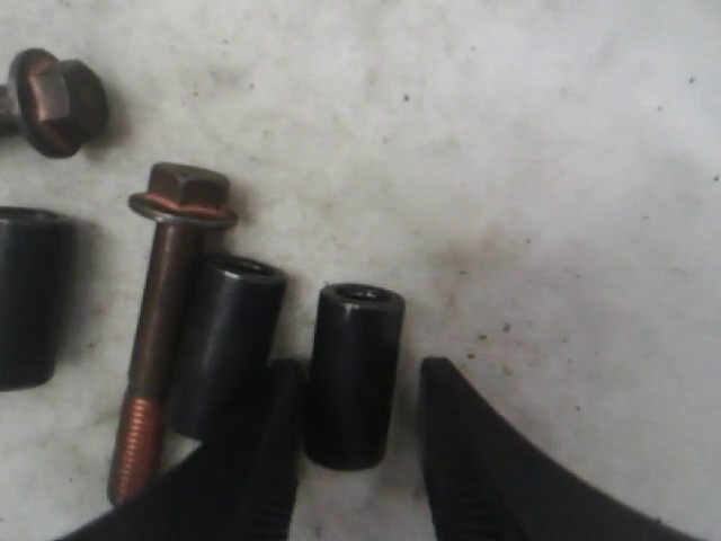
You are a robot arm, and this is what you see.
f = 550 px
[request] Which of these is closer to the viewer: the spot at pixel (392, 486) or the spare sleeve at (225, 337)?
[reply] The nearer one is the spare sleeve at (225, 337).
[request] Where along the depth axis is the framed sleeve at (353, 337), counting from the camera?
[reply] Close to 10.5cm.
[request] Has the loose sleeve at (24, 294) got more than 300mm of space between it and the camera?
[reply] No
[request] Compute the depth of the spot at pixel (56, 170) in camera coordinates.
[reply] It's 11.6cm away.
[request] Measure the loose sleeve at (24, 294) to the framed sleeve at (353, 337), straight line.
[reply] That's roughly 6.3cm.
